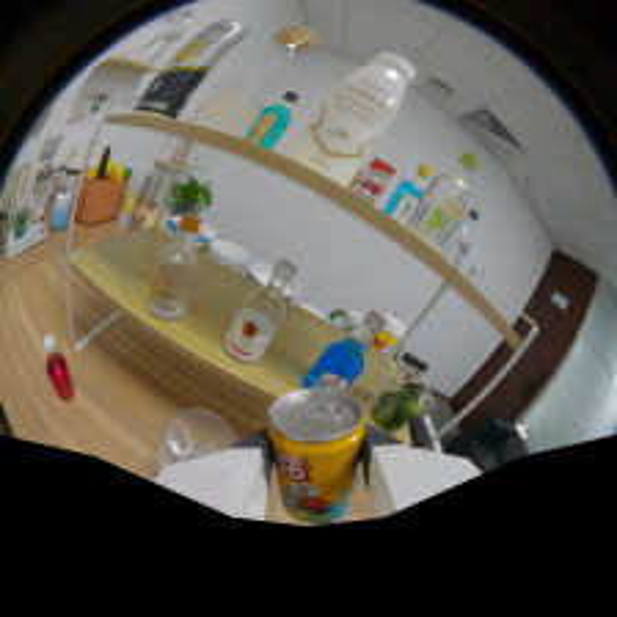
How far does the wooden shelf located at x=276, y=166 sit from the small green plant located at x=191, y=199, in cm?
Approx. 134 cm
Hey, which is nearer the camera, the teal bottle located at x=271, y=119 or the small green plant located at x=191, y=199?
The teal bottle
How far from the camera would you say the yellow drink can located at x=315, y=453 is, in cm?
Approx. 9 cm
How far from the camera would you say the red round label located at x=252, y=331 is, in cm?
Approx. 19 cm
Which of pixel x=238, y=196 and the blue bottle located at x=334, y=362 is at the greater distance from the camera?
Pixel x=238, y=196
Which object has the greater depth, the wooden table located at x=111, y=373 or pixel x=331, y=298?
Pixel x=331, y=298
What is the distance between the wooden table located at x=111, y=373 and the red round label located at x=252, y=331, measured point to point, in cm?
Approx. 26 cm
